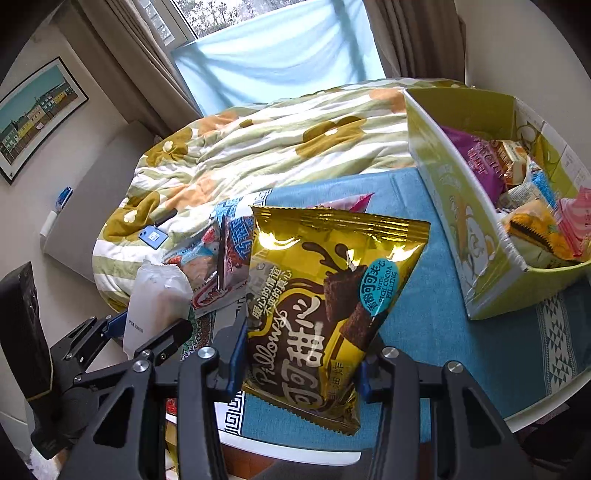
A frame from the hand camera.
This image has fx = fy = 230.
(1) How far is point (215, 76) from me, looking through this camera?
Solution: ~1048mm
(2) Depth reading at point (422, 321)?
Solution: ~202mm
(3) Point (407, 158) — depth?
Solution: ~517mm
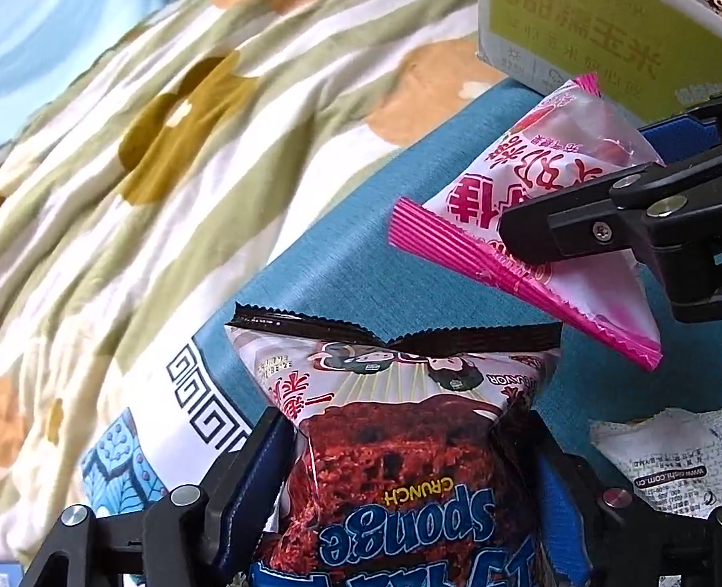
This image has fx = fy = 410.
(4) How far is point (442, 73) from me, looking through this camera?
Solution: ~507mm
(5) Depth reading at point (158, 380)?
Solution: ~231mm
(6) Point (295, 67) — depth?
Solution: ~530mm
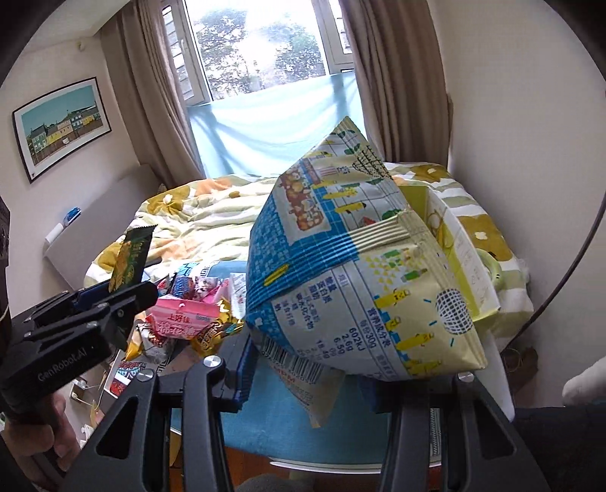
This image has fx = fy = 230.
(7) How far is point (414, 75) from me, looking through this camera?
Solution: ~904mm
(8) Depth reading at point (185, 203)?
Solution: ~1189mm
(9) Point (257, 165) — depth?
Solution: ~1525mm
